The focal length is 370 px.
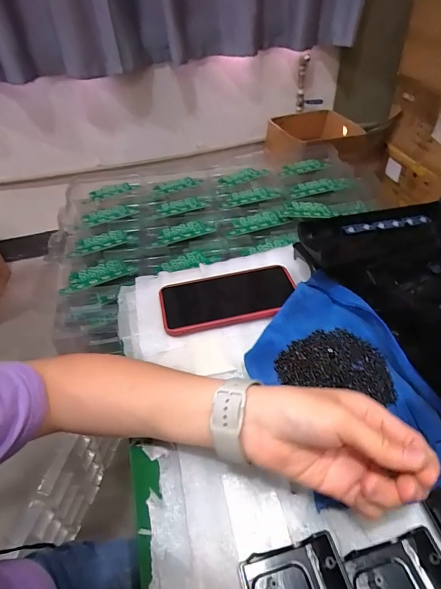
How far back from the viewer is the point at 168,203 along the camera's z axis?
0.824 metres

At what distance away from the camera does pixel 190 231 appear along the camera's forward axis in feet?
2.414

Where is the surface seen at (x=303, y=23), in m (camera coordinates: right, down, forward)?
(0.299, -0.969, 1.312)

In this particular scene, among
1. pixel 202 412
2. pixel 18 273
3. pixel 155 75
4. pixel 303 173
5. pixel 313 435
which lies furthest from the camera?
pixel 18 273

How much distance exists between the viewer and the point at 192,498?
0.296 meters

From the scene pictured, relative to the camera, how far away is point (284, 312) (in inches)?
16.00

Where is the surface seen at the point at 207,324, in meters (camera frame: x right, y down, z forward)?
(-0.015, 0.033, 0.411)

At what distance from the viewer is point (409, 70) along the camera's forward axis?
1.430 metres

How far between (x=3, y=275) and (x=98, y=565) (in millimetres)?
1517

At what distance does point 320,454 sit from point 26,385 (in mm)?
249

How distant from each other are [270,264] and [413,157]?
1402mm

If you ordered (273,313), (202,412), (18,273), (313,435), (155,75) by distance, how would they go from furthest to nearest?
(18,273), (155,75), (273,313), (202,412), (313,435)

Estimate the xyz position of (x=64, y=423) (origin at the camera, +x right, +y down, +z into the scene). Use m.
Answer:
(-0.140, 0.116, 0.332)

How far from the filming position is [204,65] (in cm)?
133.5

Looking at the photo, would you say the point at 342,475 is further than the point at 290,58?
No

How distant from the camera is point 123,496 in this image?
3.405 ft

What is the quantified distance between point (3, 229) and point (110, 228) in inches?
45.03

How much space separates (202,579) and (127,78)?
143.8 cm

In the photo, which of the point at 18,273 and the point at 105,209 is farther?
the point at 18,273

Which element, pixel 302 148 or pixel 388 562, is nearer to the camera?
pixel 388 562

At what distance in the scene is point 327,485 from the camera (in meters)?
0.253

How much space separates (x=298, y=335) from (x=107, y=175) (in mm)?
1456

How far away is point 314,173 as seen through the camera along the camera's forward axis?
88.8 centimetres
